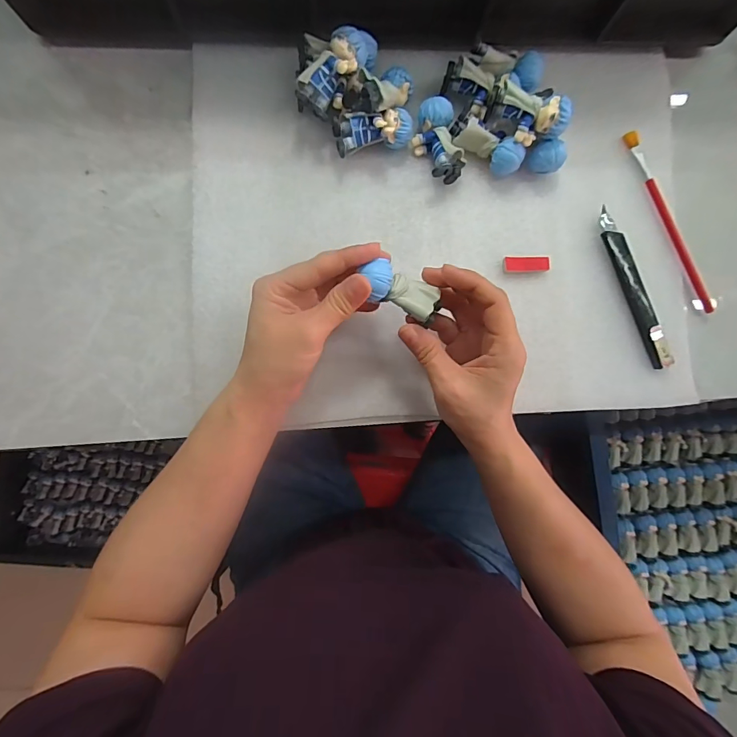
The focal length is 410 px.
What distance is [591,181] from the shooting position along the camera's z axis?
349mm

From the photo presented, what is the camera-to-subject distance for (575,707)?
211mm

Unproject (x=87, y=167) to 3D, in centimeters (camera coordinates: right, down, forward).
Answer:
(-22.2, -15.9, 32.1)

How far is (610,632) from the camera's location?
0.290 meters

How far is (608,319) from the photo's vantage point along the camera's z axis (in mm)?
340

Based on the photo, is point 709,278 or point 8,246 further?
point 709,278

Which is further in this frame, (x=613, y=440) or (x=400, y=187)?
(x=613, y=440)

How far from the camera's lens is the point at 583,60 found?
1.139 feet

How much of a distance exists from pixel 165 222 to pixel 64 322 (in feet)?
0.357

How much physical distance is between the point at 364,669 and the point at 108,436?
0.796 feet

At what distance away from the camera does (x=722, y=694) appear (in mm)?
587

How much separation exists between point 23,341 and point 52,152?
0.496ft

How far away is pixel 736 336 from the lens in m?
0.355

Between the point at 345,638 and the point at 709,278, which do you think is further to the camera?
the point at 709,278

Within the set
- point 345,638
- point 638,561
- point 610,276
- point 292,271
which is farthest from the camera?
point 638,561

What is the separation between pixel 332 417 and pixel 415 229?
0.168 metres

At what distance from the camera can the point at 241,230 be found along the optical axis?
1.045 feet

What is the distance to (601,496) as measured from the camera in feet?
1.604

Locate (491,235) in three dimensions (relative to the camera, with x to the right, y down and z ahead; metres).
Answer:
(0.103, -0.112, 0.341)

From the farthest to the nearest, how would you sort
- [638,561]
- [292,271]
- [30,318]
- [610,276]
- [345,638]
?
[638,561] > [610,276] > [30,318] > [292,271] > [345,638]

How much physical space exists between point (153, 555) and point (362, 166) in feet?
1.074

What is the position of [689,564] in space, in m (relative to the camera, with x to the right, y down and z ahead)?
(0.468, 0.286, 0.592)

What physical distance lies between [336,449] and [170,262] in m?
0.312
